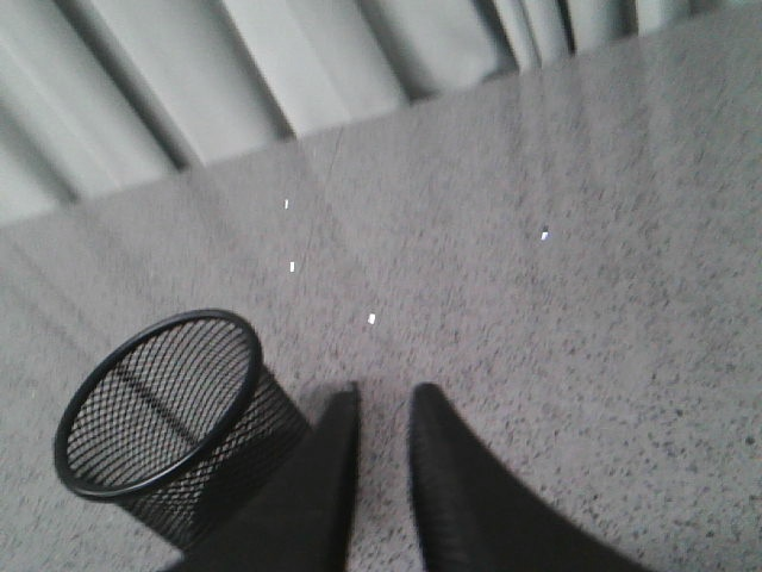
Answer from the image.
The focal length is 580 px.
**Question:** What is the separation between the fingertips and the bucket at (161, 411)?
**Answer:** 0.203 meters

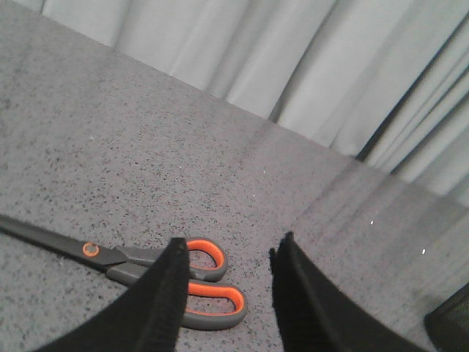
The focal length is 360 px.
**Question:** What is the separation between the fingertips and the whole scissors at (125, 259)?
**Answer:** 0.157 meters

